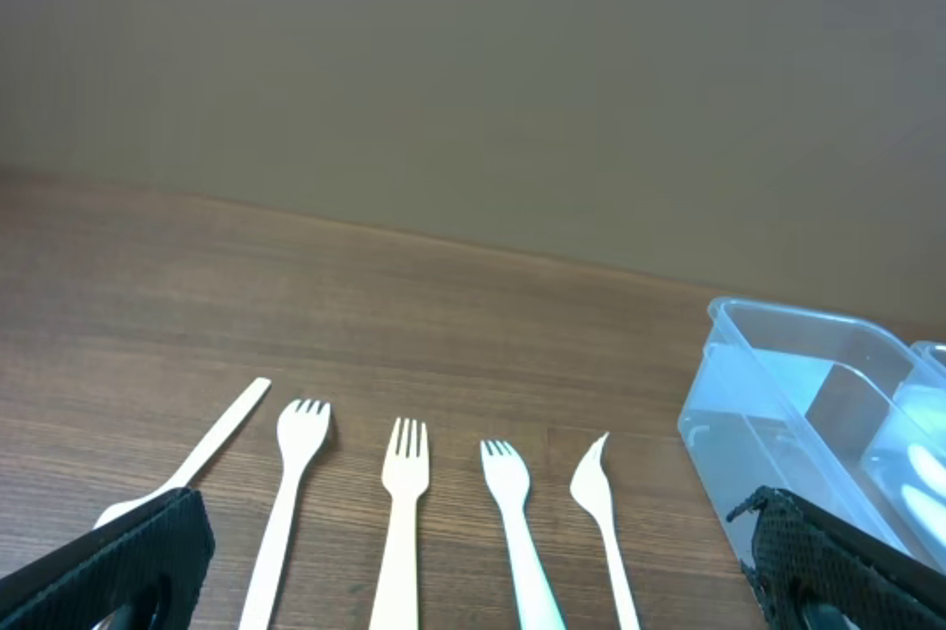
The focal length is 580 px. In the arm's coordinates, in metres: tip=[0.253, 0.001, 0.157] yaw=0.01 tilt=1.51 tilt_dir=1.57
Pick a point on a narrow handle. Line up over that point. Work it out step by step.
Narrow handle: pixel (396, 600)
Going straight down, the gripper lands: below the picture
Gap right in the picture ≈ -0.006 m
Gap up in the picture ≈ 0.094 m
Picture right, in the arm's axes = (cos(yaw), sin(yaw)) = (cos(0.01), sin(0.01)) = (1.000, 0.010)
Picture up, in the arm's axes = (-sin(yaw), cos(yaw)) = (-0.010, 1.000)
Move = gap right × picture right + gap up × picture up = -0.006 × (1.000, 0.010) + 0.094 × (-0.010, 1.000) = (-0.007, 0.094) m
Target = tip + move = (0.253, 0.001) + (-0.007, 0.094) = (0.246, 0.095) m
Distance to move = √((-0.007)² + 0.094²) = 0.094 m
Lined up to begin with (within 0.02 m)? 0.094 ≥ 0.02, so no
